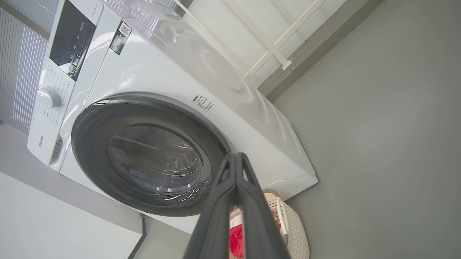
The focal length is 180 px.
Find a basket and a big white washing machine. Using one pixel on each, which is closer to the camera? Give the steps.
Basket: pixel (292, 229), depth: about 44.7 cm
Big white washing machine: pixel (148, 106), depth: about 40.1 cm
Depths: 40.1 < 44.7
Answer: big white washing machine
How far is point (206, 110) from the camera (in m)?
0.451
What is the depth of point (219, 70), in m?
0.588
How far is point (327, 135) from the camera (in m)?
0.710
